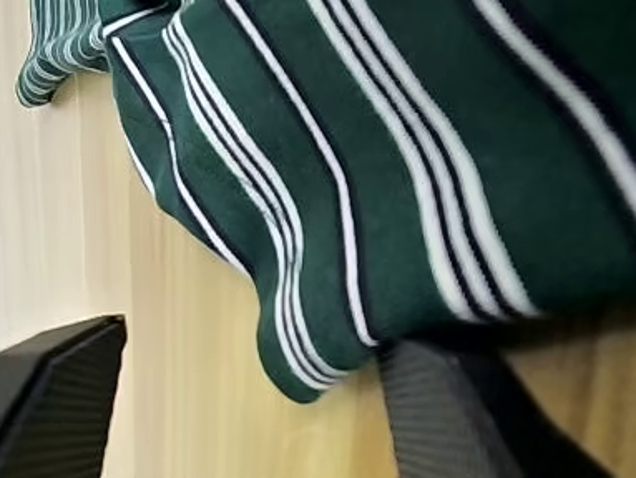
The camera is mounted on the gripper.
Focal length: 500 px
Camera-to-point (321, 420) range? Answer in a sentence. It's 12.5 cm away.
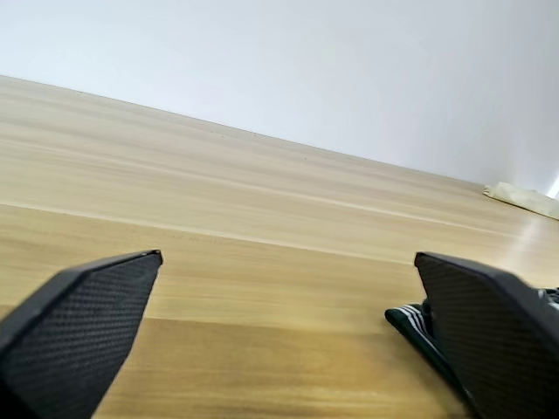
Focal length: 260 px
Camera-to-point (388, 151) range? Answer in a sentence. It's 64.3 cm away.
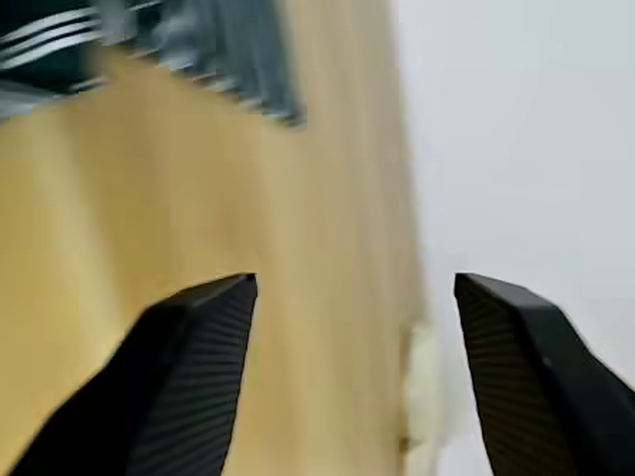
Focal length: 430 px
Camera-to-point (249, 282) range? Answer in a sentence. It's 10.1 cm away.
